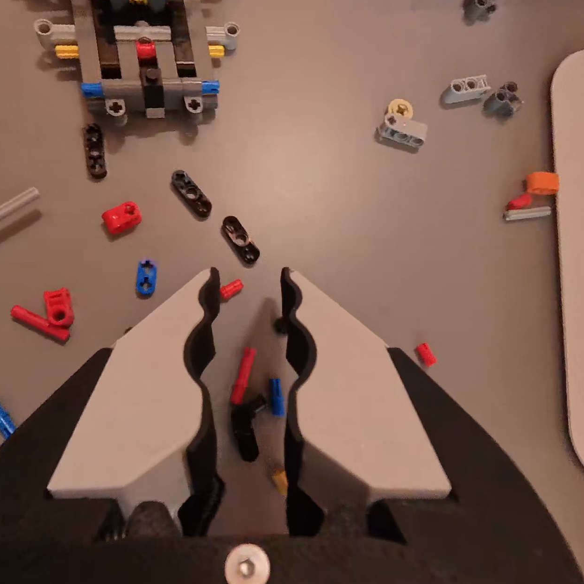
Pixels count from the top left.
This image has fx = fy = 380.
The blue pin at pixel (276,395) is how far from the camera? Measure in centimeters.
15.6 centimeters.
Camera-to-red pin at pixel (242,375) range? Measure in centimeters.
15.3 centimeters.
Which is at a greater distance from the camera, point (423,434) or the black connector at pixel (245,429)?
The black connector at pixel (245,429).
